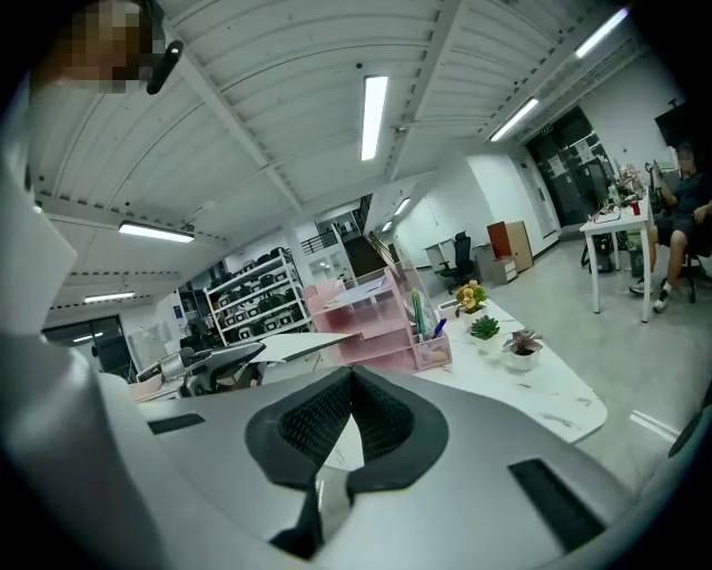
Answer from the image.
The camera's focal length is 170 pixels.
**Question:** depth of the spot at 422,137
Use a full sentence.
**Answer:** The spot at 422,137 has a depth from the camera of 2.27 m.

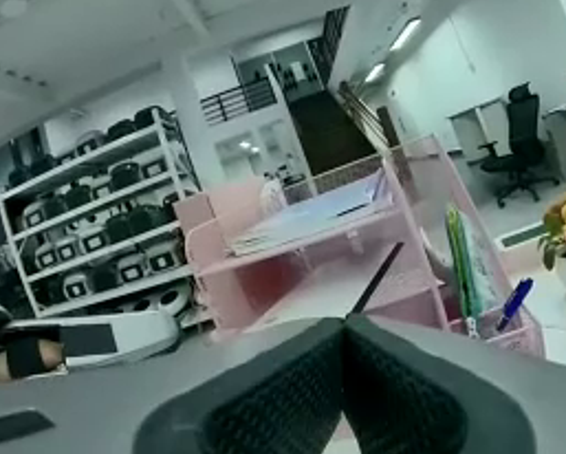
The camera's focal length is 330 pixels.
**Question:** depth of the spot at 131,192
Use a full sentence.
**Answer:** The spot at 131,192 has a depth from the camera of 3.13 m.

